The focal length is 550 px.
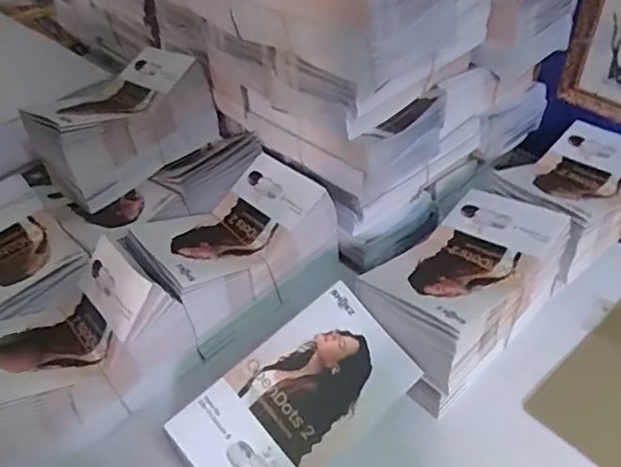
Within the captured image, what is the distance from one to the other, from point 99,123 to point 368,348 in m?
0.346

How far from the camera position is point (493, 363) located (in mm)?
483

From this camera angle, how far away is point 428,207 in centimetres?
59.1

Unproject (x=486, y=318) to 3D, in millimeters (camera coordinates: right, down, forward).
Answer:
(134, 65, 417)

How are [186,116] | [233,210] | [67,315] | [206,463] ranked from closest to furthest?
[206,463] < [67,315] < [233,210] < [186,116]

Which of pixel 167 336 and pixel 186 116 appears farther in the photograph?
pixel 186 116

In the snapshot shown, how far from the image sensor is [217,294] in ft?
1.568

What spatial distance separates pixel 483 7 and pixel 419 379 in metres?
0.338

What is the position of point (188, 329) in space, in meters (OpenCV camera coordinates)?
(-0.105, 0.083, 0.475)

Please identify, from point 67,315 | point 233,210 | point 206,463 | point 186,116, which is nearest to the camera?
point 206,463

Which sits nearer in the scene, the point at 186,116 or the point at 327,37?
the point at 327,37

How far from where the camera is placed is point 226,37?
556 millimetres

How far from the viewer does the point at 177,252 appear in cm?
48.9

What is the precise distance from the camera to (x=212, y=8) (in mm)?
547

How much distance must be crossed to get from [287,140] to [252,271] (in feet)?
0.491

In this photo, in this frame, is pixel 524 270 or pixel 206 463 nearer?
pixel 206 463

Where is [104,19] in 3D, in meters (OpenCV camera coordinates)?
(-0.301, -0.314, 0.805)

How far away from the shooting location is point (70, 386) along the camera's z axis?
16.11 inches

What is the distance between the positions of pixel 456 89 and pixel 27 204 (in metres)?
0.454

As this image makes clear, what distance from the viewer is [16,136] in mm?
642

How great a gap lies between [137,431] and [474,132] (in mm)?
438

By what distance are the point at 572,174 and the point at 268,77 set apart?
332 mm

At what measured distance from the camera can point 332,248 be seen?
1.856ft
